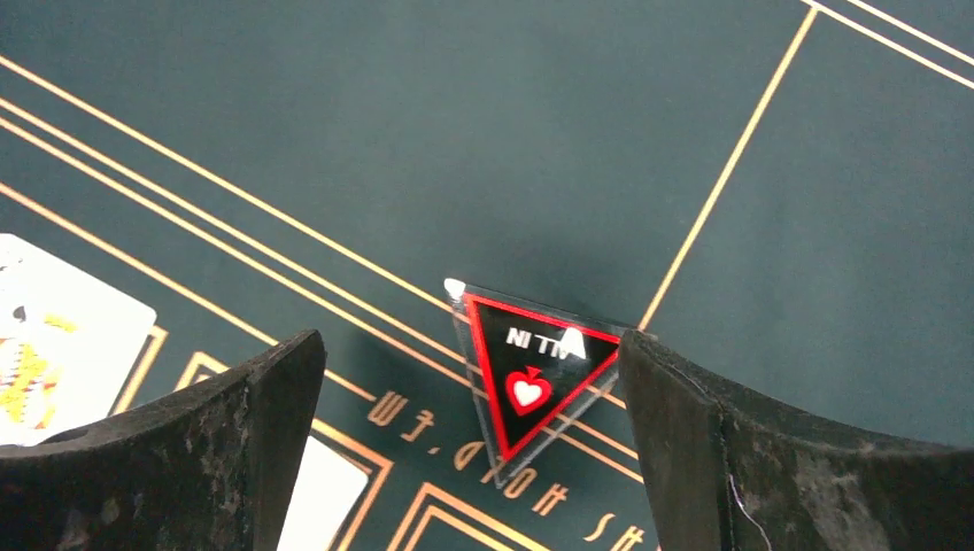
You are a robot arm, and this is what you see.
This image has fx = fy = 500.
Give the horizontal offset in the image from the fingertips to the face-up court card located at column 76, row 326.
14.1 centimeters left.
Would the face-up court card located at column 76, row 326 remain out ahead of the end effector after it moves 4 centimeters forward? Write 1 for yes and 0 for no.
0
